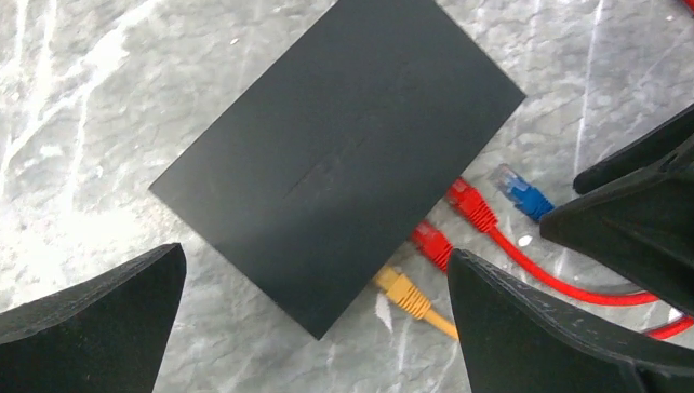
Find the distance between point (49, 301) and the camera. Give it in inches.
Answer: 3.7 in.
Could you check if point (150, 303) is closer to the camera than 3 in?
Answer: Nope.
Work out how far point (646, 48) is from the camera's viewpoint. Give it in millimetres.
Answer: 287 mm.
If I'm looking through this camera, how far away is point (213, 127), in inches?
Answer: 7.9 in.
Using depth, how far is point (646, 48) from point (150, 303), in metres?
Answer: 0.310 m.
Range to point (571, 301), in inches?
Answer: 10.3 in.
